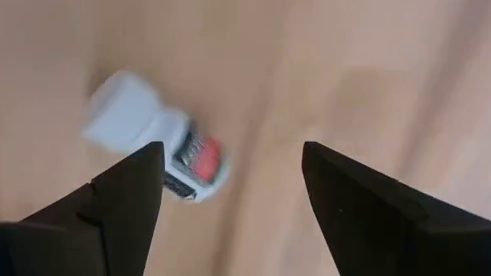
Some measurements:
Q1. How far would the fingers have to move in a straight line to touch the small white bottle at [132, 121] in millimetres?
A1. Something like 65 millimetres.

